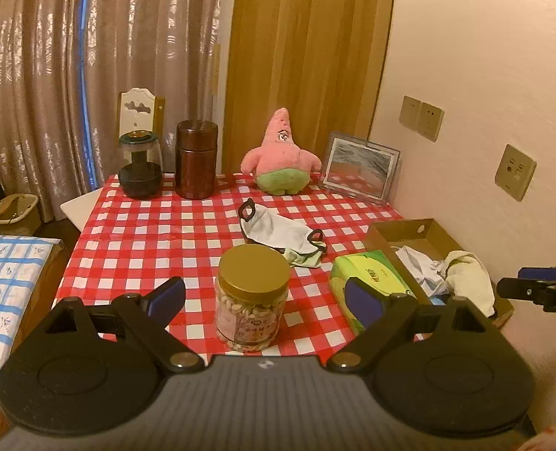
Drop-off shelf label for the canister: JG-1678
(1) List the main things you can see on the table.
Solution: There is a pink starfish plush, a canister with a gold lid, a white cloth item with dark straps, a green pack, a framed panel, a cardboard box and two dark-lidded containers.
(2) Measure how far the surface at (x=108, y=98) and the gold-lidded jar near (x=253, y=297) are from each other. [centimeters]
Solution: roughly 158.8 centimeters
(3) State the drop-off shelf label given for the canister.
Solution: The drop-off shelf label for the canister is JG-1678.
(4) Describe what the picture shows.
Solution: A black two-fingered gripper reaches over a table with a red checked cloth, where a plush toy, containers and a box of white items sit in front of curtains.
(5) Work out which of the gold-lidded jar near (x=253, y=297) and the point near (x=304, y=259) is closer to the camera.
Solution: The gold-lidded jar, it seems.
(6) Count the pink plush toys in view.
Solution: There is one pink plush toy.
